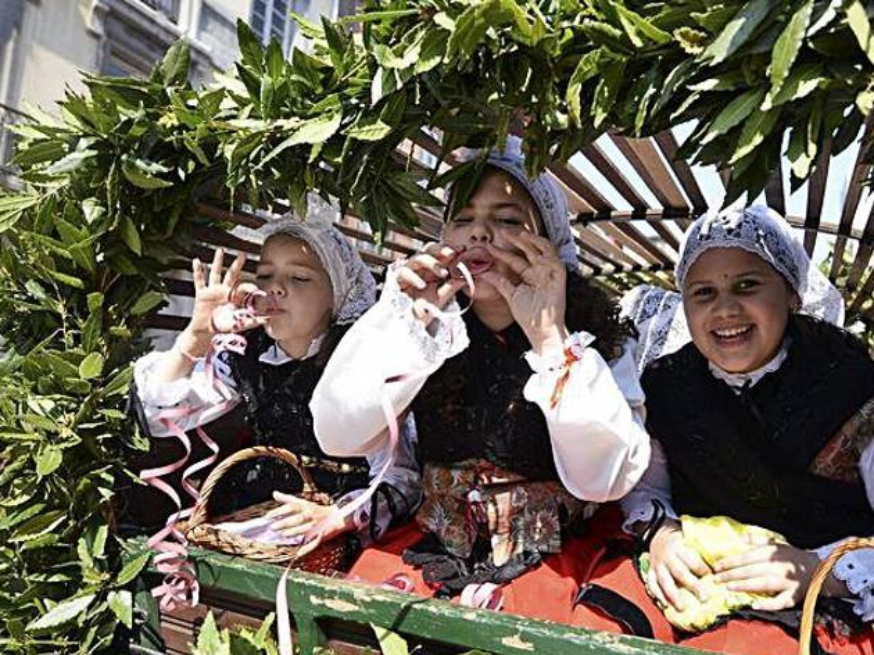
Question: camera to the wicker basket at 254,548 distance pls
1. 2.8ft
2. 5.1ft
Answer: 2

Question: Work out whether the yellow cloth at 710,551 or the surface at 251,375 is the more distant one.
1. the yellow cloth at 710,551
2. the surface at 251,375
Answer: 2

Question: Report the depth value at the surface at 845,397.
1. 2.4ft
2. 5.2ft
Answer: 2

Question: In this picture, how far from the camera is the surface at 14,404?
1. 5.1ft
2. 2.8ft
Answer: 1

Question: How far does the wicker basket at 254,548 sit from the yellow cloth at 710,551?
1. 2.1ft
2. 1.1ft
Answer: 1

Question: What depth would a depth sensor at the camera report for the surface at 63,512?
1. 5.1ft
2. 3.0ft
Answer: 1

